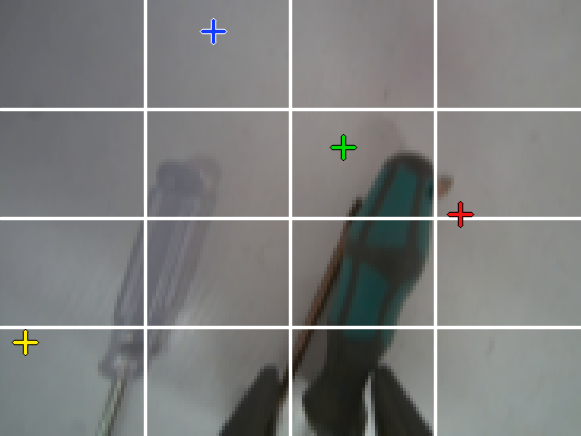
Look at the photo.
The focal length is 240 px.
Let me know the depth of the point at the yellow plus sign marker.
It's about 10 cm away.

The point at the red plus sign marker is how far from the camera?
I'd estimate 11 cm.

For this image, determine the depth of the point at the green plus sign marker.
I'd estimate 11 cm.

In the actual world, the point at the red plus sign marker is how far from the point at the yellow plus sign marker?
Around 19 cm.

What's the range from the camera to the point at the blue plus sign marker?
Roughly 11 cm from the viewpoint.

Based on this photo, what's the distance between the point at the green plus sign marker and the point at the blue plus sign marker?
About 7 cm apart.

